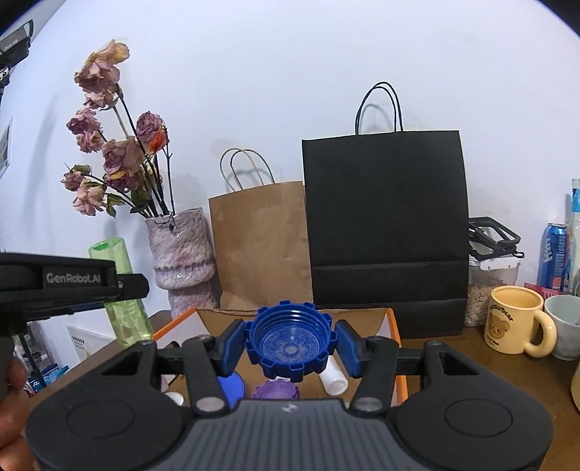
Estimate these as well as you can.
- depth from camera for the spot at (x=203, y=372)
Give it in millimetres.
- 73 mm
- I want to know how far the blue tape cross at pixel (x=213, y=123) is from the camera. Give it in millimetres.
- No blue tape cross in view, so I can't say.
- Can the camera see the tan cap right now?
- no
